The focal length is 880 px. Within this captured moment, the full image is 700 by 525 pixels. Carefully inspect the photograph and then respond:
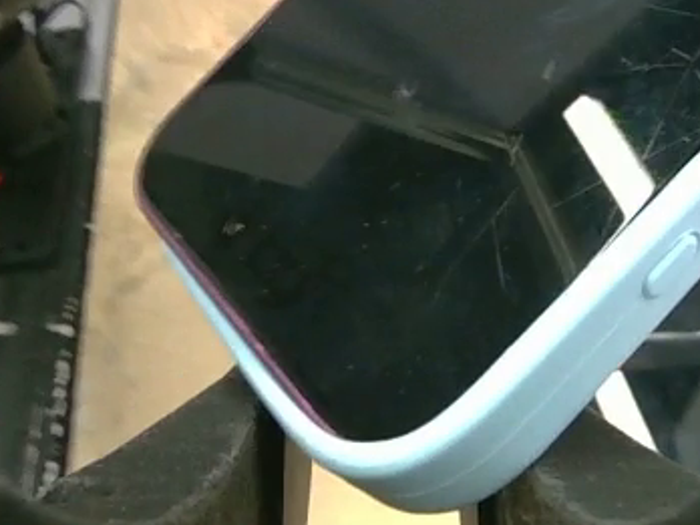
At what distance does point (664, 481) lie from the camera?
0.075 metres

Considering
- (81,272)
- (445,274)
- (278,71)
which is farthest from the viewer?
(81,272)

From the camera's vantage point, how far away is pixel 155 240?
43.7 cm

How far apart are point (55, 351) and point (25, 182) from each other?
4.33 inches

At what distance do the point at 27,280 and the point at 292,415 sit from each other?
363 millimetres

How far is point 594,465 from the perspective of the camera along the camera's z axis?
0.261 feet

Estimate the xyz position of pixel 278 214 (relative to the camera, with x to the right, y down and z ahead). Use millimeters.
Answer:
(-8, -6, 102)

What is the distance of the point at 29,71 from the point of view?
1.464 ft

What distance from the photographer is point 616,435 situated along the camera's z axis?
0.293ft

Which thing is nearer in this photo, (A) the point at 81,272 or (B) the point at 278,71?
(B) the point at 278,71

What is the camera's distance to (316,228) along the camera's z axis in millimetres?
99

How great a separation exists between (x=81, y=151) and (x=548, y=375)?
437 millimetres

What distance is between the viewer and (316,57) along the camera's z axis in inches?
4.39

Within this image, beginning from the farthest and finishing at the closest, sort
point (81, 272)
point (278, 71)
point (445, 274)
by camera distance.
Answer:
point (81, 272) > point (278, 71) > point (445, 274)

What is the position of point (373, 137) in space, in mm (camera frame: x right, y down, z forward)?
(3, -14, 100)

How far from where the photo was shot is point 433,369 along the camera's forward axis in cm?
8.2

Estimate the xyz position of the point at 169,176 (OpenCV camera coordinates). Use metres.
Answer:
(-0.023, -0.011, 0.115)

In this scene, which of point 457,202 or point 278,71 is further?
point 278,71

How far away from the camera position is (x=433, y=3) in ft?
0.346

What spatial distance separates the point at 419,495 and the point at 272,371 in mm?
21

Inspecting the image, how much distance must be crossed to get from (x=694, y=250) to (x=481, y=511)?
0.121 feet

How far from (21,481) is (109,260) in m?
0.119

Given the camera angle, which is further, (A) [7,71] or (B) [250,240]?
(A) [7,71]
